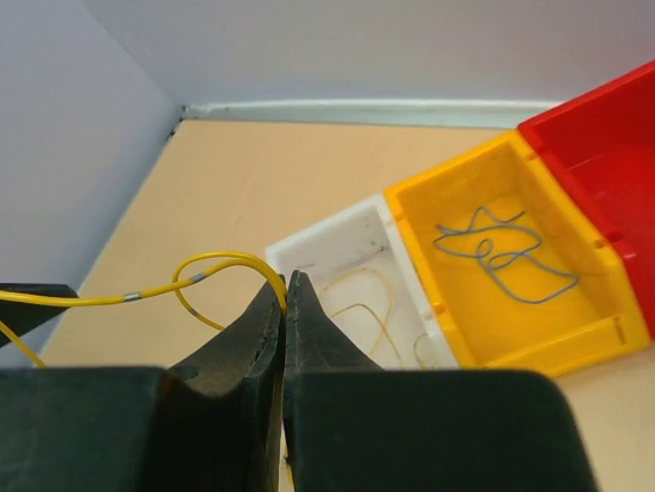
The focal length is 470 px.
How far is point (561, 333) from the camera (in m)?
0.342
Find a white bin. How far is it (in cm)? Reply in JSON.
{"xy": [353, 256], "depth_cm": 43.8}
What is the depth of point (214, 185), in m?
0.624
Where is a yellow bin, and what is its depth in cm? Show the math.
Pixel: (502, 325)
Opposite edges: (470, 150), (564, 372)
Span in the image = √((564 - 470)² + (372 - 150)²) = 241 px
True span ≈ 17.3 cm
Depth = focal length · true span / span in the image = 470 · 17.3 / 241 = 33.7 cm
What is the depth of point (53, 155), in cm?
64.2
